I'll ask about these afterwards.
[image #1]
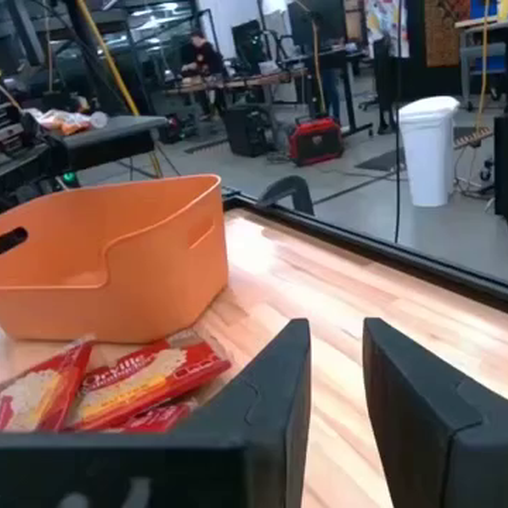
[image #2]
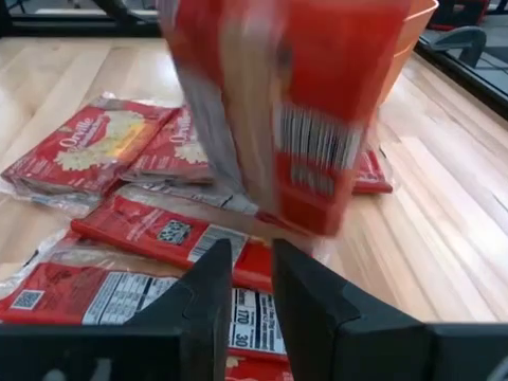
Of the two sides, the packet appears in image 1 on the left.
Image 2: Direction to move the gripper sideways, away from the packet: right.
